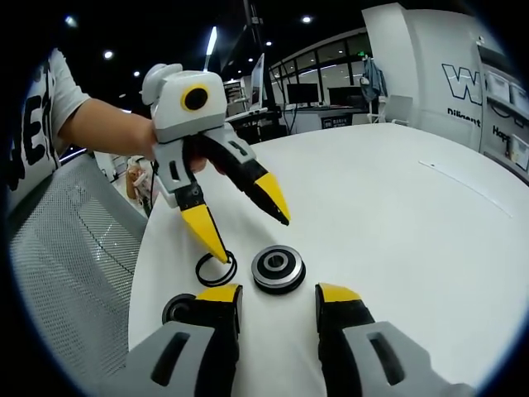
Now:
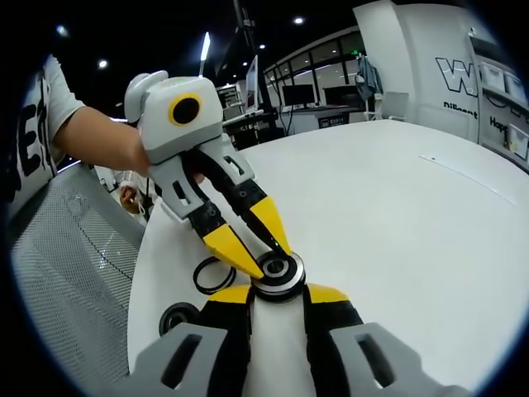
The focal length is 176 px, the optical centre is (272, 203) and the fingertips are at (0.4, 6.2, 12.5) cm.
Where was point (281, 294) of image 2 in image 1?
[280, 287]
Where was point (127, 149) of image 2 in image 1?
[136, 134]
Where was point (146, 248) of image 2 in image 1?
[149, 238]
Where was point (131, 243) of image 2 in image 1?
[131, 233]
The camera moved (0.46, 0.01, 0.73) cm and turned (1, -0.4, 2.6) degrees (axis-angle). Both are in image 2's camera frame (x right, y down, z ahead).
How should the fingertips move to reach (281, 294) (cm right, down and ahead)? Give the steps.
Match in image 1: (280, 287)
Lens distortion: small
Without the rotation = (280, 287) rotated by (-1, 0.4, -2.6) degrees = (285, 290)
Parallax in x = 285 − 281 = 4 px, too small to triangulate
Estimated depth ≈ 11.1 cm
Right of the camera ≈ 0.6 cm
Down from the camera ≈ 6.4 cm
From the fingertips = (right, down, depth) − fingertips = (0.6, 6.4, 11.1) − (0.4, 6.2, 12.5) = (0.2, 0.2, -1.4) cm
Between the fingers? yes
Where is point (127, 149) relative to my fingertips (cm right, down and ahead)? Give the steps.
Match in image 1: (136, 134)
Lens distortion: too large to triangulate
Estimated depth ≈ 13.9 cm
Right of the camera ≈ -16.3 cm
Down from the camera ≈ -6.1 cm
From the fingertips = (right, down, depth) − fingertips = (-16.3, -6.1, 13.9) − (0.4, 6.2, 12.5) = (-16.7, -12.3, 1.4) cm
Between the fingers? no
